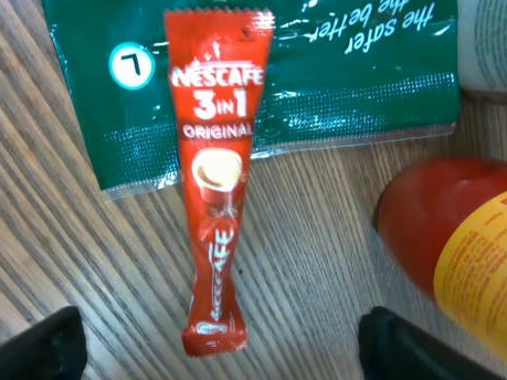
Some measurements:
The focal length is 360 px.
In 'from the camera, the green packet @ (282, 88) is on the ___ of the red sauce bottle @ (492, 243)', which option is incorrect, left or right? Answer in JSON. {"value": "right"}
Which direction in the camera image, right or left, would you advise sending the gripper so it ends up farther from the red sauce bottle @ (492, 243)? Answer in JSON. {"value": "left"}
